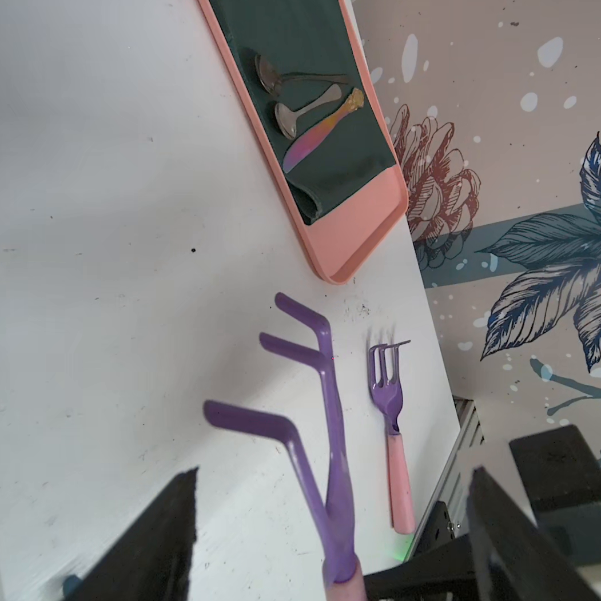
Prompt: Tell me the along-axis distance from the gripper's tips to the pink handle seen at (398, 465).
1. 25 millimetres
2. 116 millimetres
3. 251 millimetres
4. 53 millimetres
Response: 3

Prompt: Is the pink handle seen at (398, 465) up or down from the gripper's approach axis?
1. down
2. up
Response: 1

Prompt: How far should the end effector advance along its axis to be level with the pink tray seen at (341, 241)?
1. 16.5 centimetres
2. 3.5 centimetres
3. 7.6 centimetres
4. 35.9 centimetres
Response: 4

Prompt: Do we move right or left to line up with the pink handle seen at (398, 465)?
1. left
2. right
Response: 2

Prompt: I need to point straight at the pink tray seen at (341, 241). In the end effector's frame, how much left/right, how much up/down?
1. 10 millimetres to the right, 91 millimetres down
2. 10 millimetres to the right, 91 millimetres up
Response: 1

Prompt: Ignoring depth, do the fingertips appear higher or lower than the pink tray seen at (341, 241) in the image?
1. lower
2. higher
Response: 1

